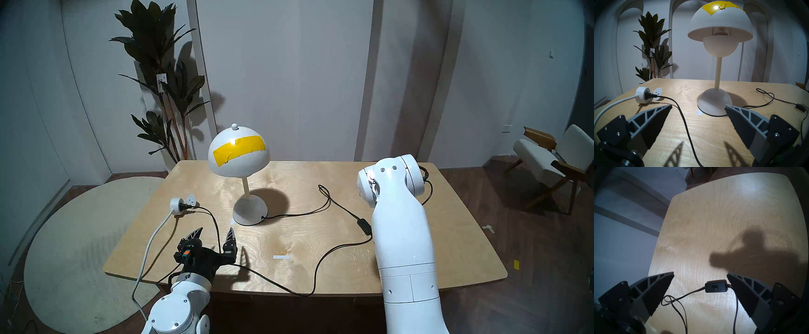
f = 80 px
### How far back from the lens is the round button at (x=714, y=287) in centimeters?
approx. 20.5 cm

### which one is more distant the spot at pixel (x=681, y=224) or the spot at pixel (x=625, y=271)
the spot at pixel (x=625, y=271)

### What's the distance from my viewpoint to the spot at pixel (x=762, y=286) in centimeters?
approx. 6.3 cm

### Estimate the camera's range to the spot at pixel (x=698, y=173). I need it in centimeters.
approx. 183.3 cm

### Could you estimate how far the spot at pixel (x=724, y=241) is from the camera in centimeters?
approx. 23.6 cm

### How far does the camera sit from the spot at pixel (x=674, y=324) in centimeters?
approx. 26.4 cm

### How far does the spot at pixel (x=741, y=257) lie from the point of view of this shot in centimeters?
approx. 20.1 cm

